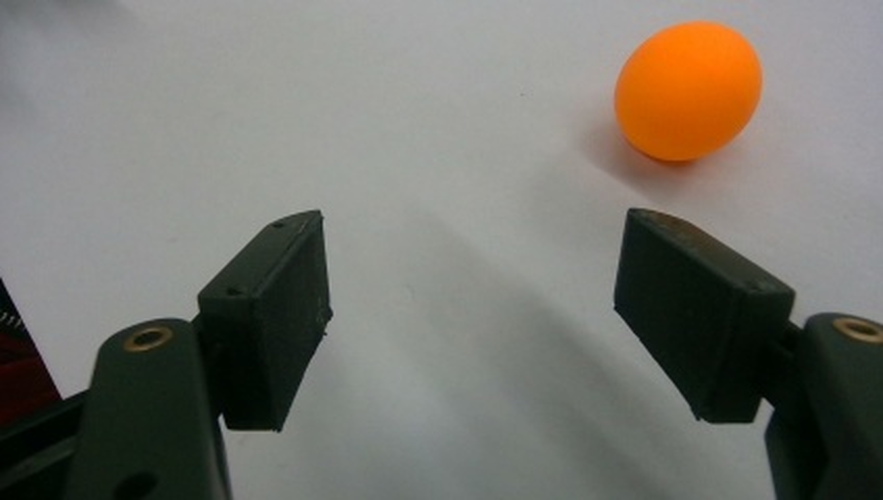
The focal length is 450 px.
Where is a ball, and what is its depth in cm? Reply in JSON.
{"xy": [690, 88], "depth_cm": 12.8}
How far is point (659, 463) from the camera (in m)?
0.107
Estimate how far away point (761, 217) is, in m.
0.138
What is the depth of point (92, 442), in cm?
5.1
